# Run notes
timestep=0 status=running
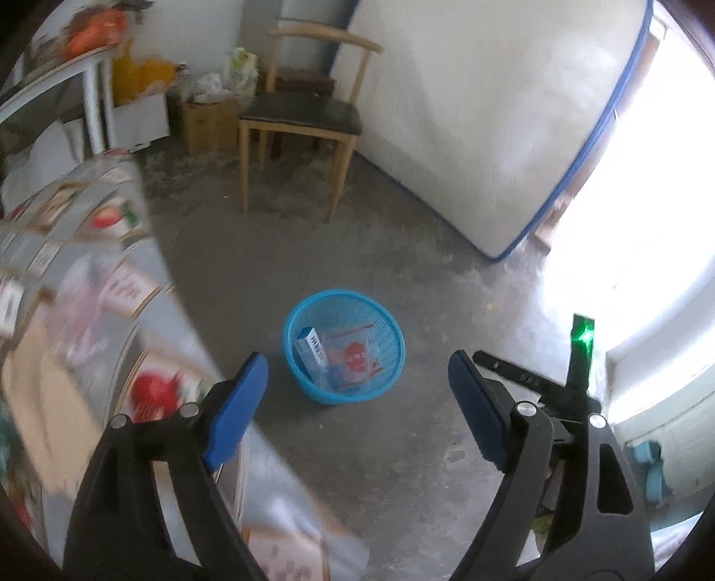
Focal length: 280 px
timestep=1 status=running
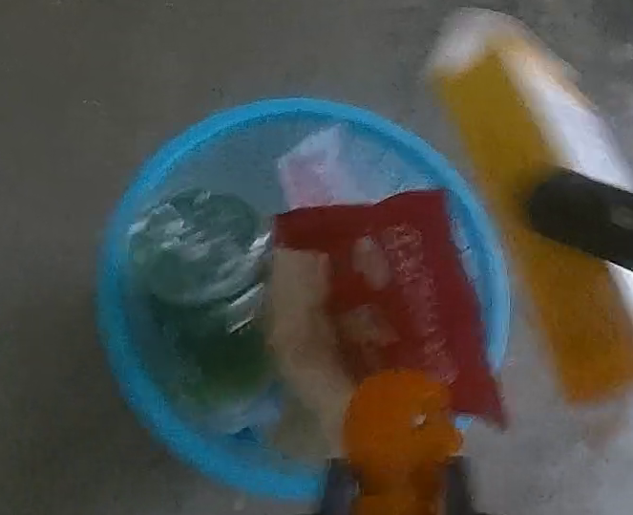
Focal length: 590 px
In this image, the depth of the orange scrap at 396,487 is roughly 11.3 centimetres.
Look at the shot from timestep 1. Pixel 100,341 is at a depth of 51.6 centimetres.
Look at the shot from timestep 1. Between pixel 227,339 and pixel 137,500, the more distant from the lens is pixel 137,500.
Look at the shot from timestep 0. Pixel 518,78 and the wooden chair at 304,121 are 90.4 centimetres apart.
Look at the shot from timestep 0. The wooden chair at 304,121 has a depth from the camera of 74.3 centimetres.
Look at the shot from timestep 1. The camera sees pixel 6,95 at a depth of 57.4 centimetres.
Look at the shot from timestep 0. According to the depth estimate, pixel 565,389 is 20.3 centimetres from the camera.
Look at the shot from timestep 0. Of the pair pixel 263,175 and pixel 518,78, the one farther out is pixel 263,175.
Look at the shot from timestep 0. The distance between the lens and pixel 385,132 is 132.1 centimetres.
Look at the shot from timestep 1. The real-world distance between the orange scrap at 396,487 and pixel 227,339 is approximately 19.9 centimetres.
